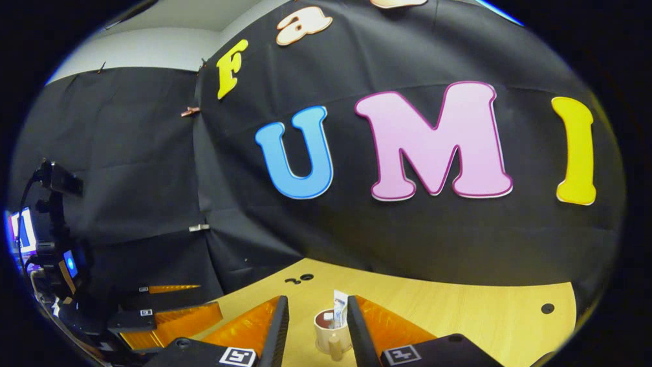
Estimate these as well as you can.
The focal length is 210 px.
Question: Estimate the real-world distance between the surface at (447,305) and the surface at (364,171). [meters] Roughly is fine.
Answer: 0.48

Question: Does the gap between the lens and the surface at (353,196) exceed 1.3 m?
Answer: No

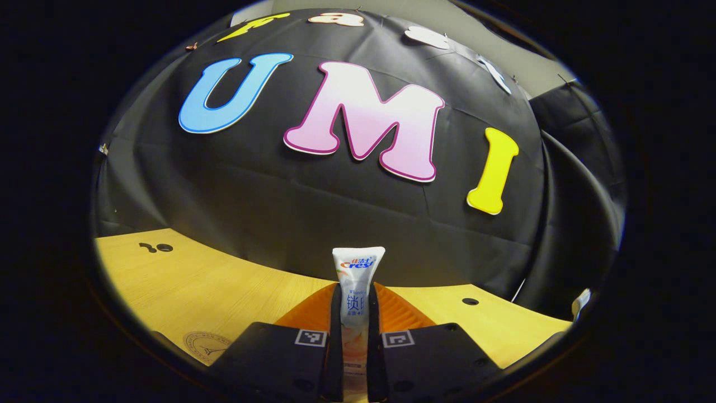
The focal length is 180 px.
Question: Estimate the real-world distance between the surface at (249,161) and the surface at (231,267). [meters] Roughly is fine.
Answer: 0.30

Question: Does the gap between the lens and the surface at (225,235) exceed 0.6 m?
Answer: No

